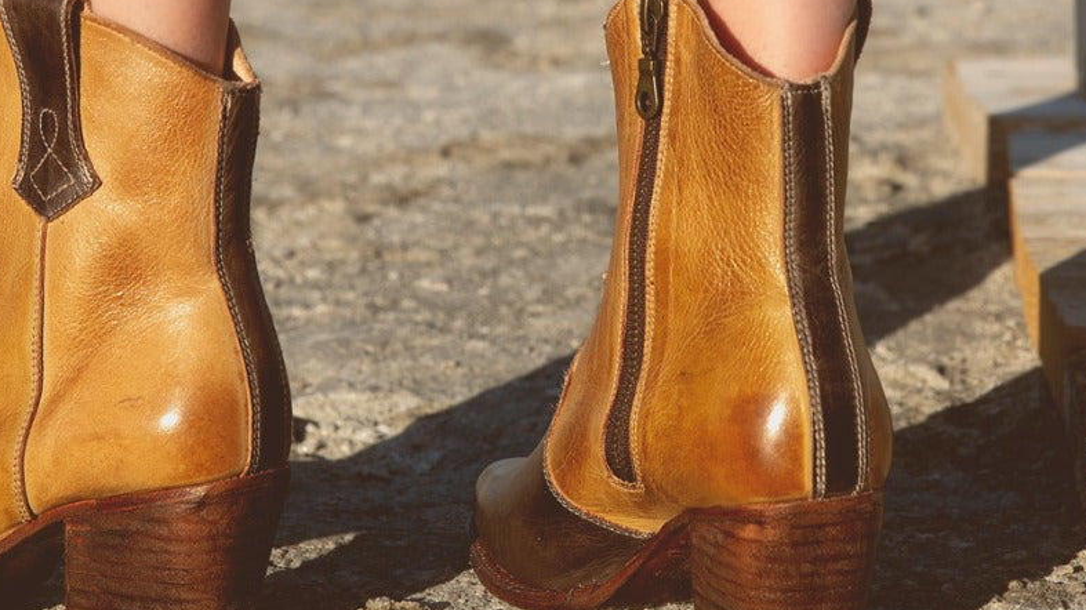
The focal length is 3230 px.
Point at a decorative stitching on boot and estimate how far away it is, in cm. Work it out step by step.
Pixel: (35, 380)
Edge pixels: (21, 518), (46, 225)
Apparent span = √((46 − 21)² + (518 − 225)²) = 294 px
Physical span ≈ 10.0 cm
Depth = focal length × physical span ÷ apparent span = 3230 × 10.0 ÷ 294 = 109.9 cm
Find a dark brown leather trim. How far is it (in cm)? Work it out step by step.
Pixel: (820, 287)
Edge pixels: (799, 87), (841, 494)
Apparent span = √((841 − 799)² + (494 − 87)²) = 409 px
Physical span ≈ 13.7 cm
Depth = focal length × physical span ÷ apparent span = 3230 × 13.7 ÷ 409 = 108.2 cm
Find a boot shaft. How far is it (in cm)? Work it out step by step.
Pixel: (94, 280)
Edge pixels: (68, 500), (124, 31)
Apparent span = √((124 − 68)² + (500 − 31)²) = 472 px
Physical span ≈ 16.1 cm
Depth = focal length × physical span ÷ apparent span = 3230 × 16.1 ÷ 472 = 110.2 cm
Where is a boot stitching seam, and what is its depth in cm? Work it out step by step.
Pixel: (839, 286)
Edge pixels: (821, 80), (861, 490)
Apparent span = √((861 − 821)² + (490 − 80)²) = 412 px
Physical span ≈ 13.9 cm
Depth = focal length × physical span ÷ apparent span = 3230 × 13.9 ÷ 412 = 109.0 cm
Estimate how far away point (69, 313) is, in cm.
110.1
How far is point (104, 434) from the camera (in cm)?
109.1
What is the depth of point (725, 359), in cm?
108.5
